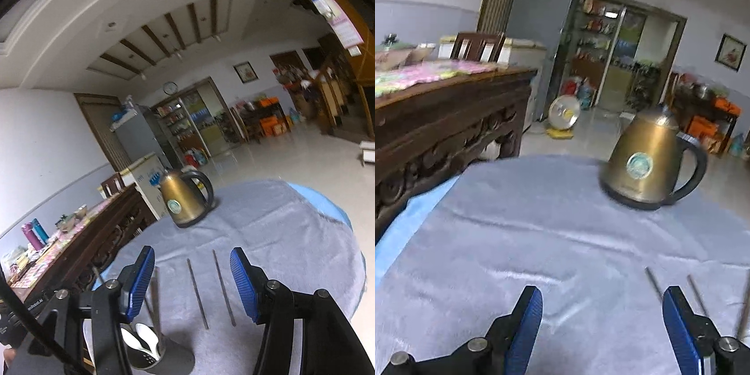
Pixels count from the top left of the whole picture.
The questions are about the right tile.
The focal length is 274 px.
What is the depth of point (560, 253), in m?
0.43
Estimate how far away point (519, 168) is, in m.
0.62
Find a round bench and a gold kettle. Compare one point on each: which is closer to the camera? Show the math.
Round bench: pixel (521, 255), depth ≈ 40.2 cm
Gold kettle: pixel (647, 164), depth ≈ 55.7 cm
Compare the depths: 40.2 < 55.7
Closer to the camera: round bench
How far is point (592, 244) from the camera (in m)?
0.47
